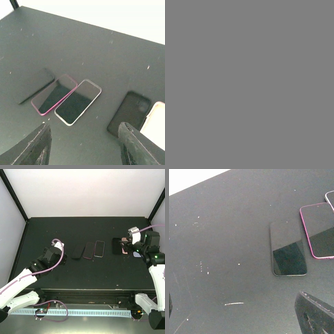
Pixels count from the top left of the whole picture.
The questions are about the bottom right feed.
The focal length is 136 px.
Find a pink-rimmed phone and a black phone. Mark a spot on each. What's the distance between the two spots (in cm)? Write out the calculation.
Pink-rimmed phone: at (322, 230), depth ≈ 30.9 cm
Black phone: at (288, 252), depth ≈ 31.2 cm
Offset in the image plane ≈ 9.4 cm
Depth offset = 31.2 - 30.9 = 0.3 cm
Total distance = √(offset in the image plane² + depth offset²) = √(9.4² + 0.3²) = 9.4 cm
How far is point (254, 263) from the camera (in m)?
0.324
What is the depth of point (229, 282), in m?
0.319
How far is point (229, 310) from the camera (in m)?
0.291
